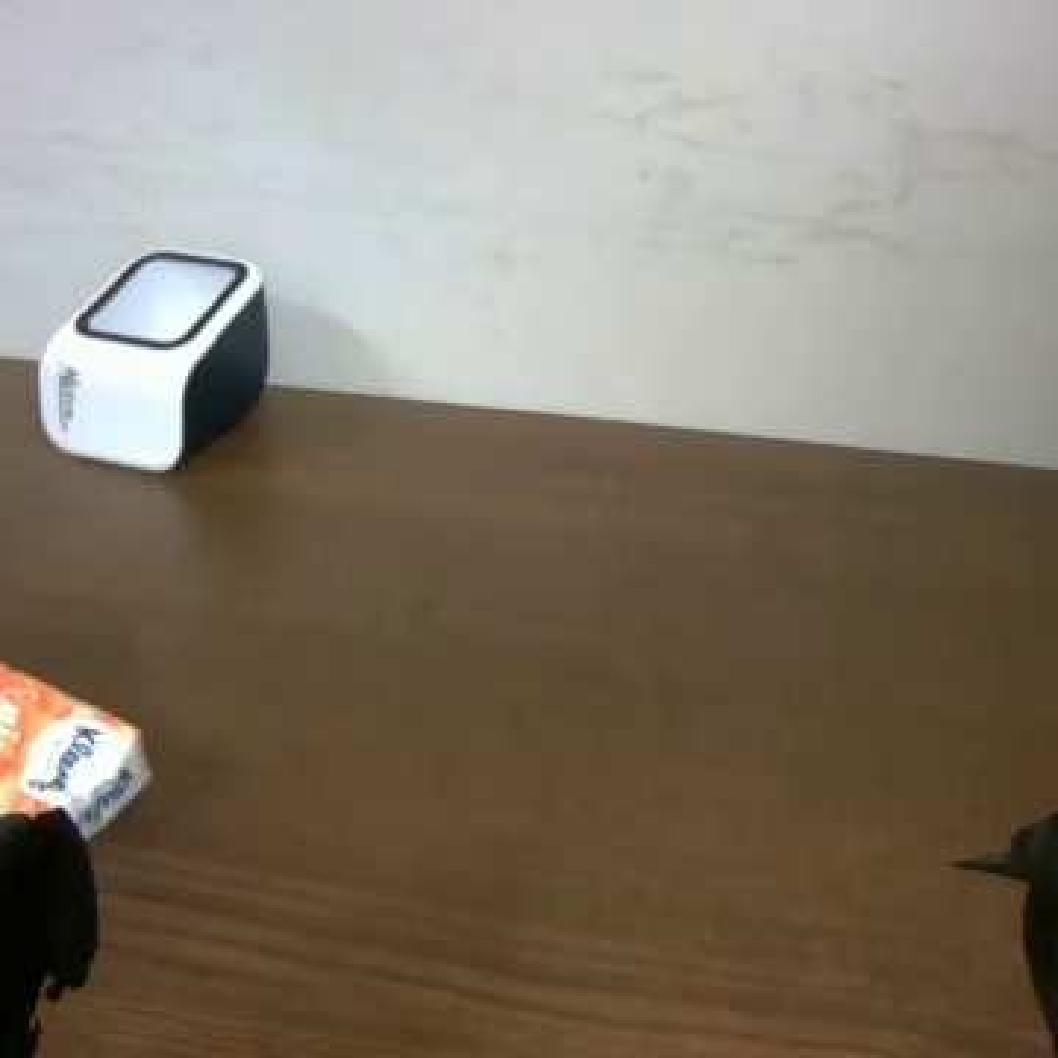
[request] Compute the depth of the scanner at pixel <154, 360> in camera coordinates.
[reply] 502 millimetres
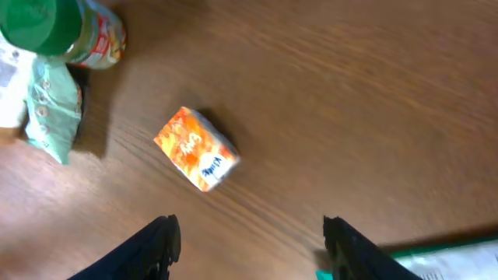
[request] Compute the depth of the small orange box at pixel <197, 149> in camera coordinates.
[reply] 242 millimetres
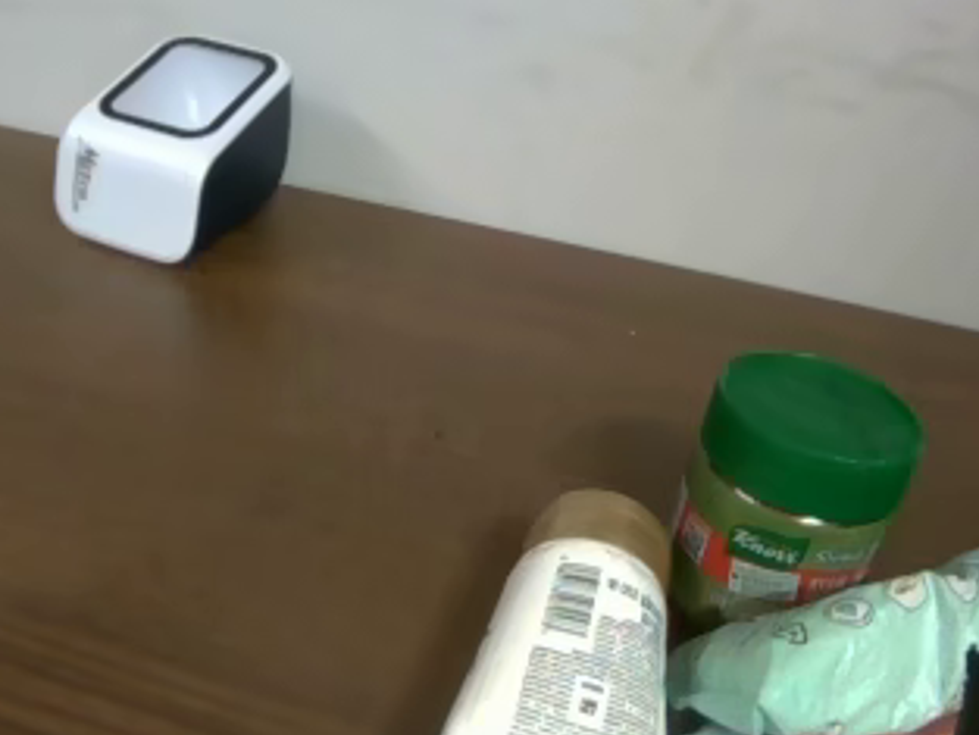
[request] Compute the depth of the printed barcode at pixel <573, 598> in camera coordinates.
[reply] 287 millimetres
